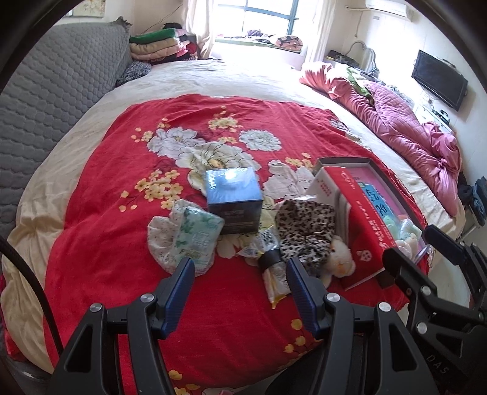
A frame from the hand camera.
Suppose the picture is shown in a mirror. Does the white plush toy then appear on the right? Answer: No
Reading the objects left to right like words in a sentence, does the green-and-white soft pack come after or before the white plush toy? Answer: Before
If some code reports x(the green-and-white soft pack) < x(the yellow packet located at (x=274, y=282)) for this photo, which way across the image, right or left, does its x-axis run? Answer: Right
